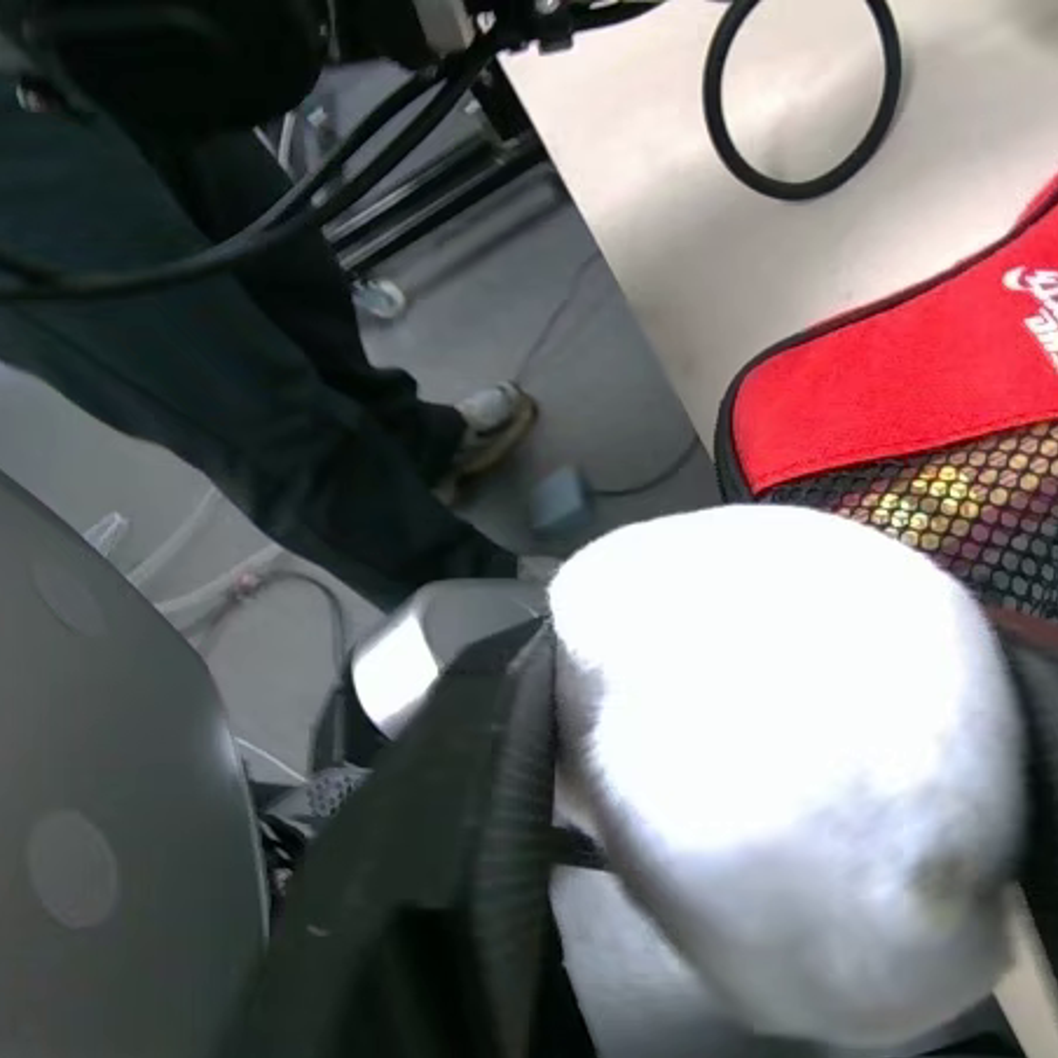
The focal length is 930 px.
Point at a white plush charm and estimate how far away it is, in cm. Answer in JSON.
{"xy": [789, 724], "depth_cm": 7.6}
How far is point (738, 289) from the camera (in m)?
0.259
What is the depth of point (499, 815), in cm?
7.0
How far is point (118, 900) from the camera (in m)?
0.166
